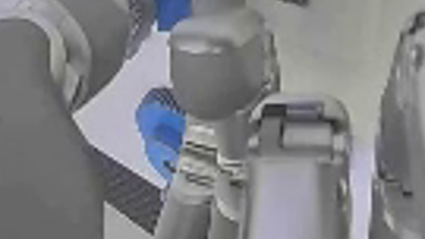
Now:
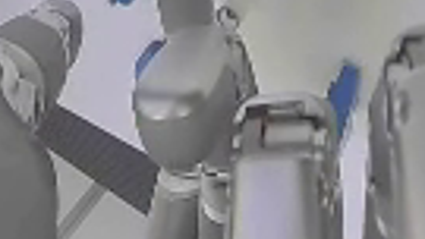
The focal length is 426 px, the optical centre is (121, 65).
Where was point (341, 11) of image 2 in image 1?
[335, 89]
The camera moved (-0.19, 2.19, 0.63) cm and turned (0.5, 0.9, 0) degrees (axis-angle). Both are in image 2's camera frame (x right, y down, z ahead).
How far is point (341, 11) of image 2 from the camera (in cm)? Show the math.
Match in image 1: (335, 89)
Lens distortion: too large to triangulate
Estimated depth ~ 12.9 cm
